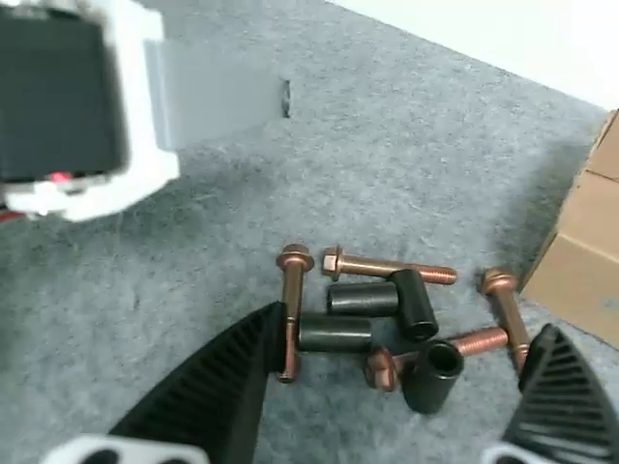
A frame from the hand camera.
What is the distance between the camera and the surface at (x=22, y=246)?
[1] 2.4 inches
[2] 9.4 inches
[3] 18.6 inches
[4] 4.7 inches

2

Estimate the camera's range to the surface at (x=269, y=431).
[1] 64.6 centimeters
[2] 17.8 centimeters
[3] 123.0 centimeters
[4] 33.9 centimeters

2

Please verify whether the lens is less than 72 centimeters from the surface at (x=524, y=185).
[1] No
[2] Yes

2

